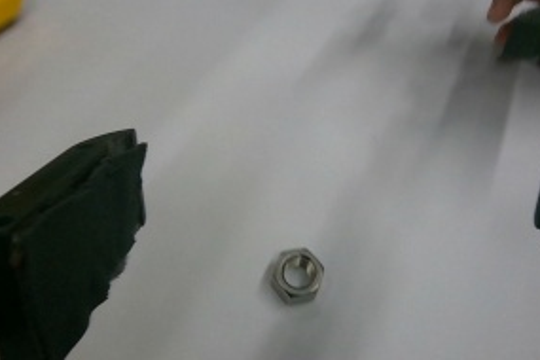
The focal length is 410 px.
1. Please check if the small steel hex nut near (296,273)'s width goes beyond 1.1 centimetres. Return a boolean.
True
